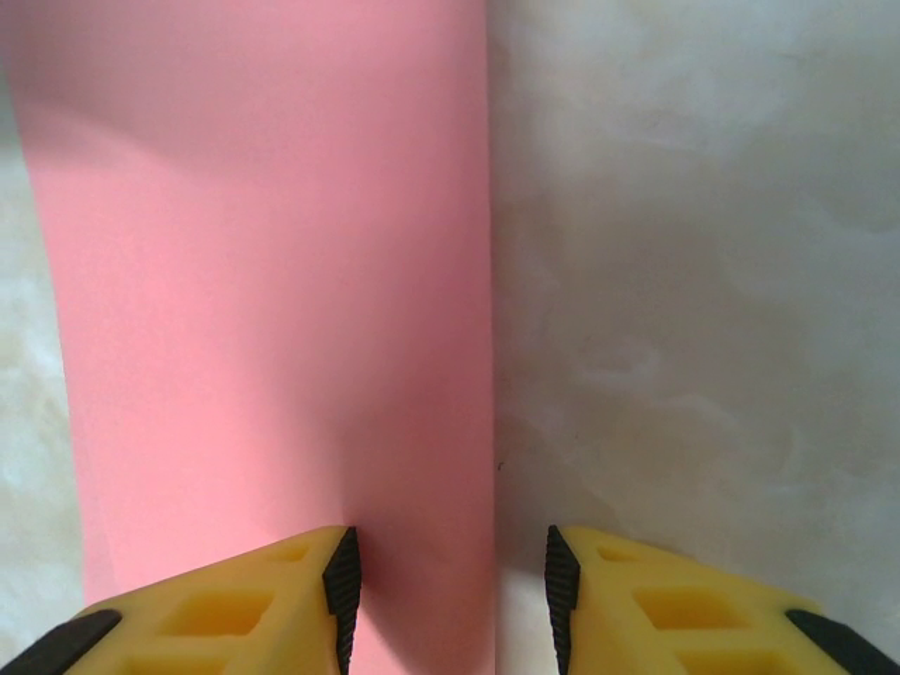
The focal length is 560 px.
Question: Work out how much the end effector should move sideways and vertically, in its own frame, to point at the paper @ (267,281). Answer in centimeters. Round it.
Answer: Left: 3 cm, up: 4 cm.

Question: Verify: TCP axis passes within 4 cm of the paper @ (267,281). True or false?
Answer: False.

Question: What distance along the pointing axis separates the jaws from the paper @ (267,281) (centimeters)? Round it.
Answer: About 2 cm.

